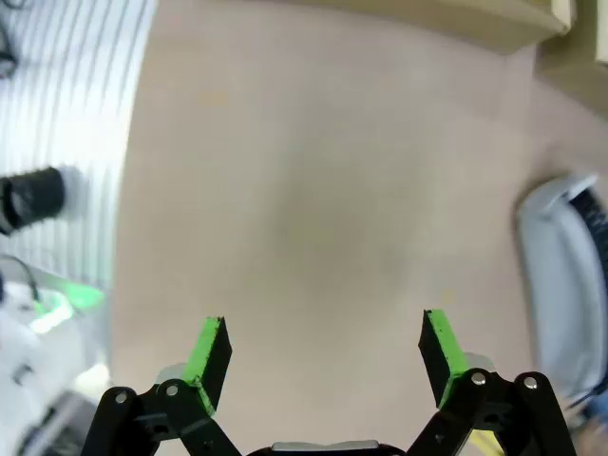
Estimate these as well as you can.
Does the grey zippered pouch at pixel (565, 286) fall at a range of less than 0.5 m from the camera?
Yes.

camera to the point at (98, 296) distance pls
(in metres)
0.451

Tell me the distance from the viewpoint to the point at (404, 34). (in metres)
0.224

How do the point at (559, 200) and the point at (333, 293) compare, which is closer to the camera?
point at (559, 200)

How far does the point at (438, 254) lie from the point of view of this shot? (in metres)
0.268

